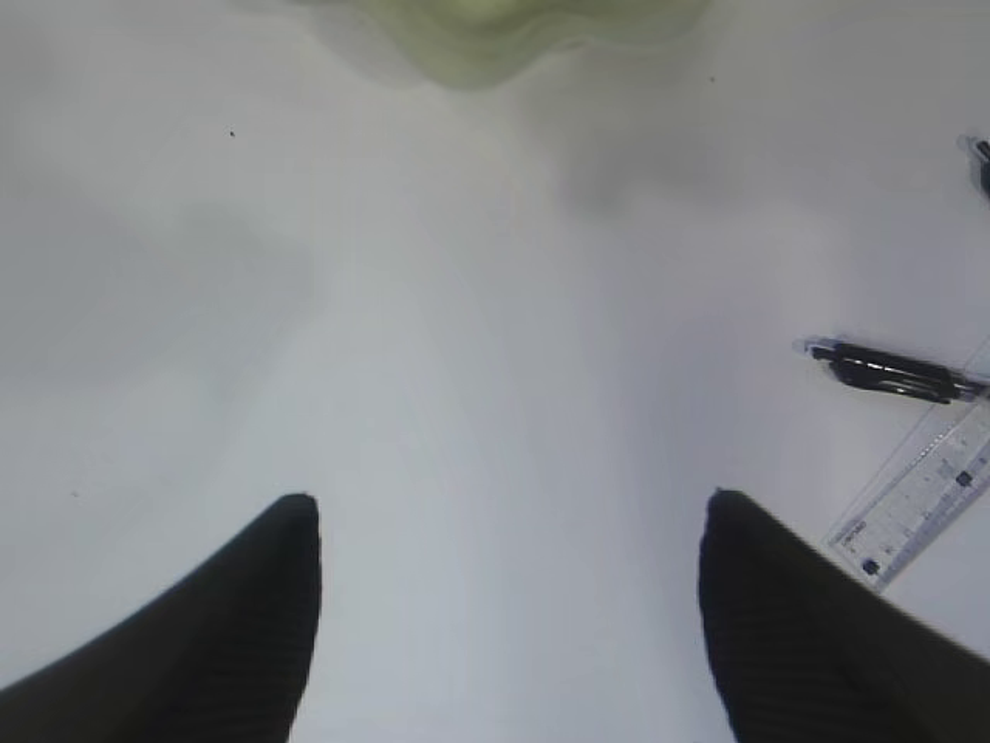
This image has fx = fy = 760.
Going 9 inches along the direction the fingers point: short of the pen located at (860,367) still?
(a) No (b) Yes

a

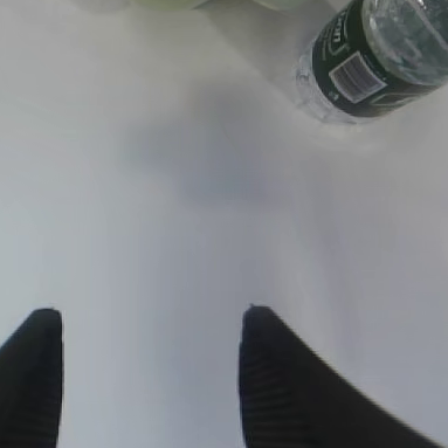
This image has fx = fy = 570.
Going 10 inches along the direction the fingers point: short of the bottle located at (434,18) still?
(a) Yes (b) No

b

